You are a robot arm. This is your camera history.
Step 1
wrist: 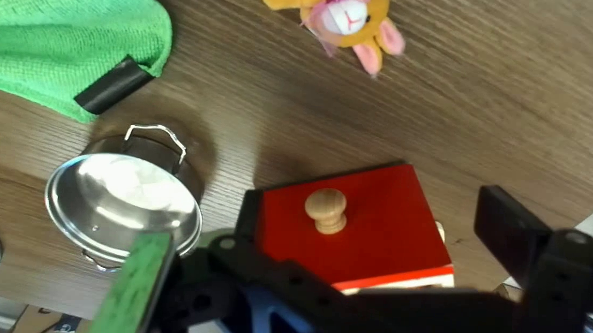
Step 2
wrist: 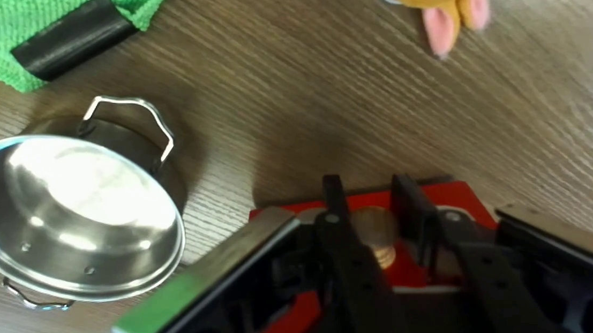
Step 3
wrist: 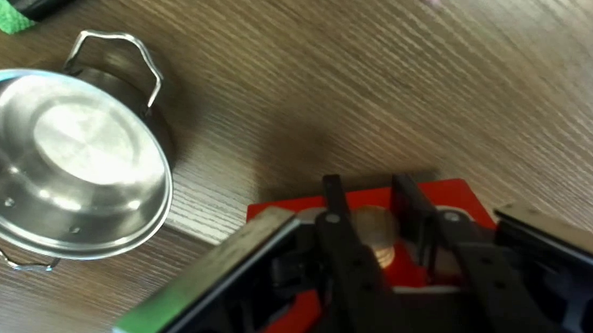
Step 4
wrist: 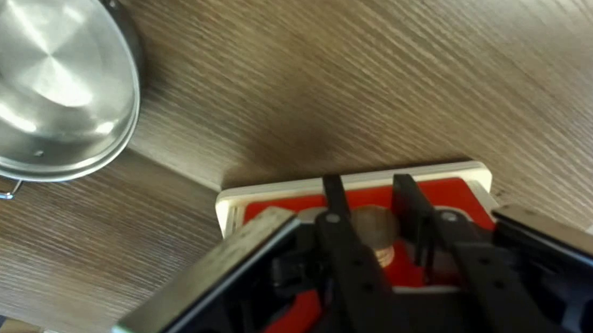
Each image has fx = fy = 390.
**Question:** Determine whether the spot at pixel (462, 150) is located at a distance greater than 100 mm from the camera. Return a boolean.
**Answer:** True

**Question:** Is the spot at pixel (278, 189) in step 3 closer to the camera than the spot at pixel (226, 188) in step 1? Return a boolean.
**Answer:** True

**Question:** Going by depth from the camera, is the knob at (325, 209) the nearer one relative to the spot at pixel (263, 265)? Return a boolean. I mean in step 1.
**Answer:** False

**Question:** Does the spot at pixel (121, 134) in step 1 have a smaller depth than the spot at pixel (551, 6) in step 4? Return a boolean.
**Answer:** False

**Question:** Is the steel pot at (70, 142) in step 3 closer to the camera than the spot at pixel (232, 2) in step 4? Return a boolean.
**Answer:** False

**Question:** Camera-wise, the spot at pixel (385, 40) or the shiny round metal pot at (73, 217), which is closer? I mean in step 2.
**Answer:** The spot at pixel (385, 40)

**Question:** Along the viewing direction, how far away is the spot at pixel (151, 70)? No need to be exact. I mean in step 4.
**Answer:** 191 mm

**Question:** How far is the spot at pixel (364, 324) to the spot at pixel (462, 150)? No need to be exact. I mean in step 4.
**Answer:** 165 mm

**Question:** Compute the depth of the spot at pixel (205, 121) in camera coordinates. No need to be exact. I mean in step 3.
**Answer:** 201 mm

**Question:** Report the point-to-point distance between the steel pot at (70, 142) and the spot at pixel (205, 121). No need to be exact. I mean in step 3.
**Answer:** 70 mm

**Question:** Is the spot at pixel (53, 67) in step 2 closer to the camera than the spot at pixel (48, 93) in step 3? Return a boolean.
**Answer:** True

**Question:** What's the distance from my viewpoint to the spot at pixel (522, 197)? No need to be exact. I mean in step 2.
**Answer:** 220 mm

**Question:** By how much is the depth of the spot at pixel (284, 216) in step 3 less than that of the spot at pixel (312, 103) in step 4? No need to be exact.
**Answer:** 70 mm

